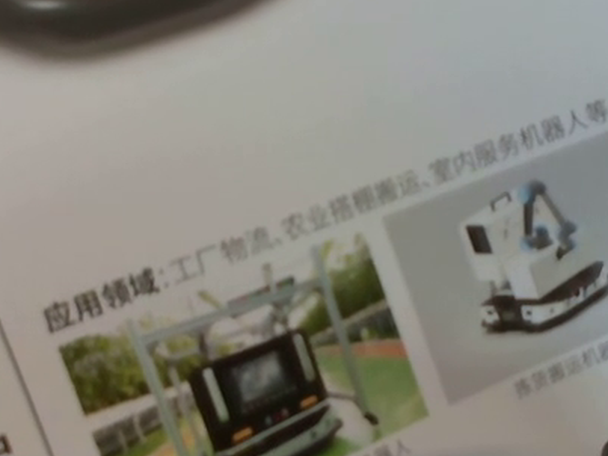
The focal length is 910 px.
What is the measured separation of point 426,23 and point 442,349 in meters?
0.04

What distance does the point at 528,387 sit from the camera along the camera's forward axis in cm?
12.0

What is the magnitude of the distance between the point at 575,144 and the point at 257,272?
0.157 feet

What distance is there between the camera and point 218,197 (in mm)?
112

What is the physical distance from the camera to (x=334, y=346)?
0.11 meters

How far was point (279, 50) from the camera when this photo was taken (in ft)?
0.38

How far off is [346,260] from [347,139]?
1.5cm

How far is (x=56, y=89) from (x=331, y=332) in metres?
0.04

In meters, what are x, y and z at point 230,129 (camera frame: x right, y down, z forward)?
(-0.009, -0.012, 0.113)

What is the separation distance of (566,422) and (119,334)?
0.197 ft

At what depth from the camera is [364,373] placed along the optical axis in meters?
0.11

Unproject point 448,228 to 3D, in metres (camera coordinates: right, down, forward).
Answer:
(0.019, 0.000, 0.119)

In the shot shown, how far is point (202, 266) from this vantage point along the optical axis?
0.11 m

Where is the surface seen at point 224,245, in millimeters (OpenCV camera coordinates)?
(-10, 2, 111)

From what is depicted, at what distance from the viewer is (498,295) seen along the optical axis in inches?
4.73

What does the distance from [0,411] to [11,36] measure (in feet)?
0.14

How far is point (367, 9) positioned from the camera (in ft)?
0.39

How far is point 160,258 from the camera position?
109mm
